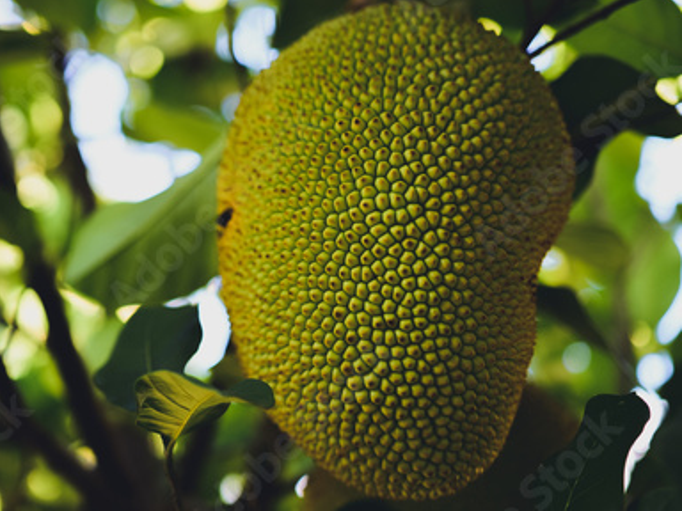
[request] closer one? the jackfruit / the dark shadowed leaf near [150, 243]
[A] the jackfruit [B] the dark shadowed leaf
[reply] [A]
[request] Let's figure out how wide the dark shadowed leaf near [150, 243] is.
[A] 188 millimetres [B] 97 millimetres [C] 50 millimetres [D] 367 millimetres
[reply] [B]
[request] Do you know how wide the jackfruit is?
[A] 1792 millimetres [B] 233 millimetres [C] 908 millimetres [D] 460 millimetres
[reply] [B]
